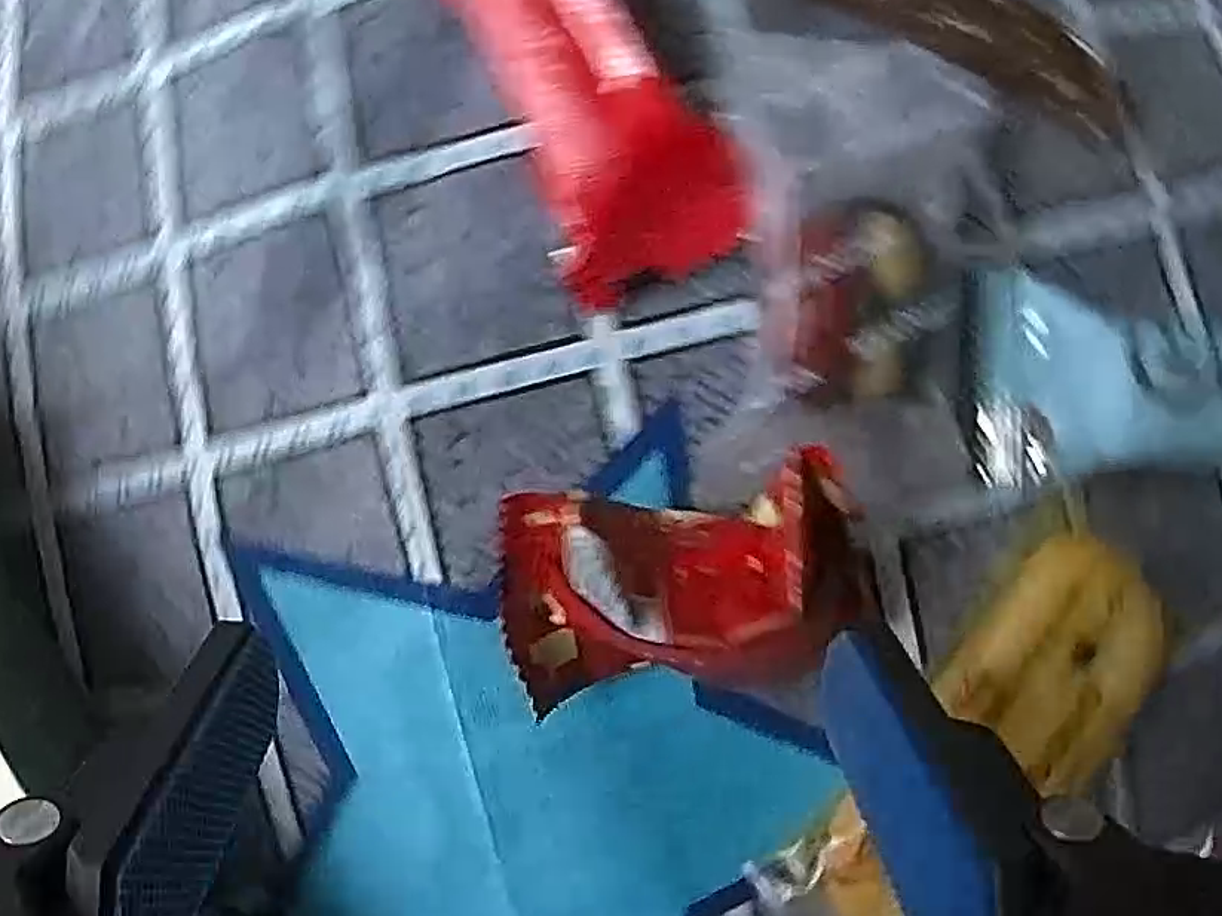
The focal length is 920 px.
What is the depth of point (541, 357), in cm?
14.7
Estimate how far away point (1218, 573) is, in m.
0.133
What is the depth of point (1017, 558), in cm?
13.7
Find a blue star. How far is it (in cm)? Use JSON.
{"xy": [527, 812], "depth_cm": 14.1}
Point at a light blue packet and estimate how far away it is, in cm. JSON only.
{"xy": [1181, 383], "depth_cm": 13.4}
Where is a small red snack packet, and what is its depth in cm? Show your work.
Pixel: (671, 581)
Edge pixels: (498, 613), (858, 556)
Size in pixels = sqrt((858 - 498)^2 + (613 - 556)^2) = 364 px
Actual size ≈ 5.6 cm
Depth = focal length * actual size / size in pixels = 920 * 5.6 / 364 = 14.2 cm
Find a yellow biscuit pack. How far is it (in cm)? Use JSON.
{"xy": [1062, 646], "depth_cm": 12.4}
